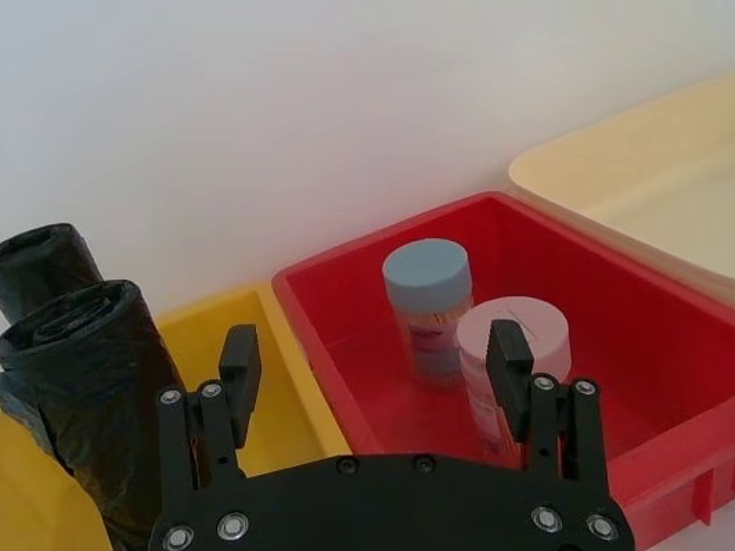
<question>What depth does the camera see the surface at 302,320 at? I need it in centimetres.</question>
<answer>about 31.8 cm</answer>
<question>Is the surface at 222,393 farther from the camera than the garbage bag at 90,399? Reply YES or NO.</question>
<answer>NO</answer>
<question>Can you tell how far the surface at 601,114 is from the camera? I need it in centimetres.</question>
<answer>about 46.7 cm</answer>
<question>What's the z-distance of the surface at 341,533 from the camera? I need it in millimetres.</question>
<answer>about 99 mm</answer>
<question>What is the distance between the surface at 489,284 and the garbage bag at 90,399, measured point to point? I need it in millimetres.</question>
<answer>about 303 mm</answer>
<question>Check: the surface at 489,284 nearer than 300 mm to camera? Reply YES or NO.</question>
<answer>NO</answer>
